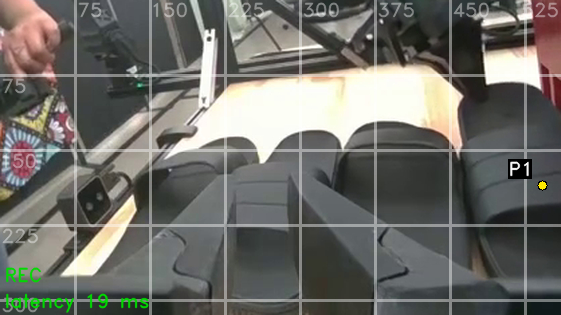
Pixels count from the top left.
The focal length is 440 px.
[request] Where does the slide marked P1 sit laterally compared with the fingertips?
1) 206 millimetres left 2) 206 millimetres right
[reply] 2)
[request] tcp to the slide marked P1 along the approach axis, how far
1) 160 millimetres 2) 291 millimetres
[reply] 1)
